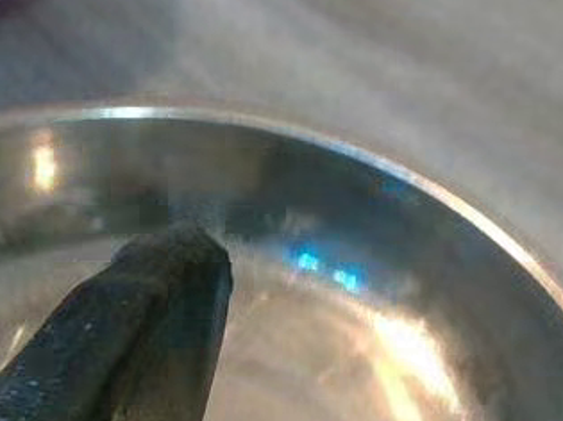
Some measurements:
1. Which object lies further away from the lens, pixel (529, 370) or pixel (281, 264)?
Pixel (281, 264).
2. depth from camera for pixel (75, 61)
Approximately 0.206 m.
3. Pixel (283, 198) — depth?
Approximately 0.152 m.
4. I'm trying to figure out how much farther back pixel (100, 65) is than pixel (197, 291). Any idea?
Approximately 0.119 m.
5. Quick one: depth of pixel (399, 241)?
Approximately 0.147 m.
6. Taking depth into account, what's the distance between pixel (75, 61) and pixel (529, 370)?
Approximately 0.144 m.
